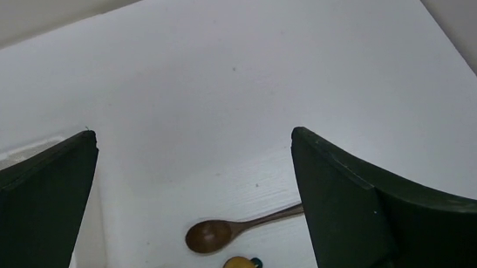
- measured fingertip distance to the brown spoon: 24.6 centimetres.
